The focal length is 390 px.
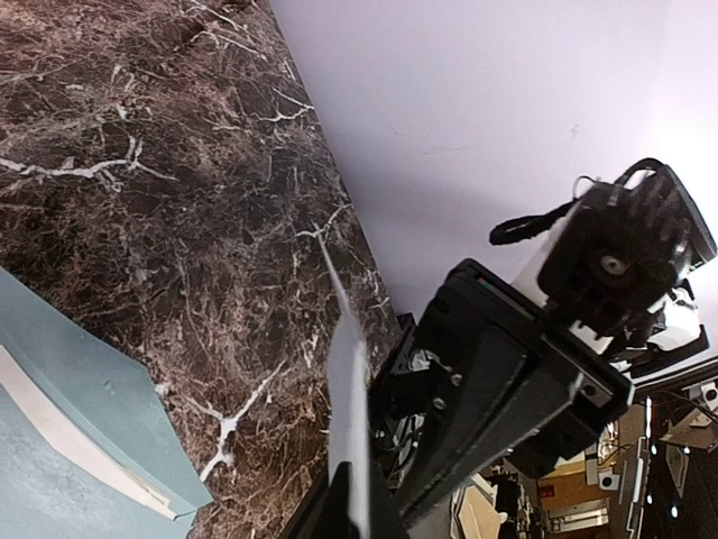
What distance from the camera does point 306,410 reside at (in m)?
0.370

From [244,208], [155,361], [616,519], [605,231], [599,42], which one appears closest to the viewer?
[605,231]

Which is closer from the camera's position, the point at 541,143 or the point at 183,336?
the point at 183,336

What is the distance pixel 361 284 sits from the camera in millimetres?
568

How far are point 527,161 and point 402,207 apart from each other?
0.771 ft

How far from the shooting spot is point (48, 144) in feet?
0.636

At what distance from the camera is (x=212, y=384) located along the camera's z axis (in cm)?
27.7

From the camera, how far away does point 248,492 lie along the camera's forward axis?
0.879 ft

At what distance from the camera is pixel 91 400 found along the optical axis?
178 mm

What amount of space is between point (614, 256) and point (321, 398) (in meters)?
0.356

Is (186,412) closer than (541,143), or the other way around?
(186,412)

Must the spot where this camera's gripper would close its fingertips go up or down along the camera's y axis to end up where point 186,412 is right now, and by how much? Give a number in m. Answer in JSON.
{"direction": "down", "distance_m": 0.048}

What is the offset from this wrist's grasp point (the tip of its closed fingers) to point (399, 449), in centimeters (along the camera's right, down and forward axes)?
(6.9, 19.8, 40.9)

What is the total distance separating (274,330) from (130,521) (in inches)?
8.70

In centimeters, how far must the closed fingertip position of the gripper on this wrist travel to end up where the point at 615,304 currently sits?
9.0

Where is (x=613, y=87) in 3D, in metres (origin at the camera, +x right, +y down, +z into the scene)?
(0.434, -0.302, 0.480)

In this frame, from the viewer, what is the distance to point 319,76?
0.657m

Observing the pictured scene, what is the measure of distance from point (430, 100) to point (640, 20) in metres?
0.417

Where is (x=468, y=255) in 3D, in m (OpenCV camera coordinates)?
(0.210, -0.027, 0.658)

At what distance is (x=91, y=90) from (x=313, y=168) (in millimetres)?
338

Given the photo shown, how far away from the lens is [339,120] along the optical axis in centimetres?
66.8

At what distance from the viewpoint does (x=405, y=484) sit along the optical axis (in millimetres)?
115

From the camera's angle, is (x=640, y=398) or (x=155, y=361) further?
(x=640, y=398)

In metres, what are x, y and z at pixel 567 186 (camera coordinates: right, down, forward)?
(0.362, -0.139, 0.560)

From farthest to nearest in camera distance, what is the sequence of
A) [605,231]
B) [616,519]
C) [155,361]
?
1. [616,519]
2. [155,361]
3. [605,231]

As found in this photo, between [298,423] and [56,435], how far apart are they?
0.768ft

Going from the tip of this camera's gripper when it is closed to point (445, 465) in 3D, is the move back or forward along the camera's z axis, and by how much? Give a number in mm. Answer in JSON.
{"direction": "forward", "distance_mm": 22}
